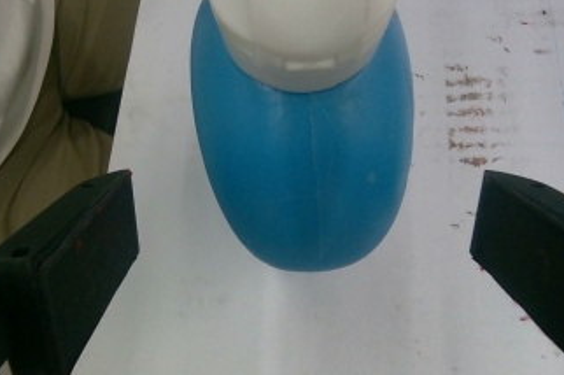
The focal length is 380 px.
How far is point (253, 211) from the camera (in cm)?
8.5
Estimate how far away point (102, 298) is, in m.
0.079
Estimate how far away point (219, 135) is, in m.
0.082
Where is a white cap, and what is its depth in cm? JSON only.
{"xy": [302, 6], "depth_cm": 5.9}
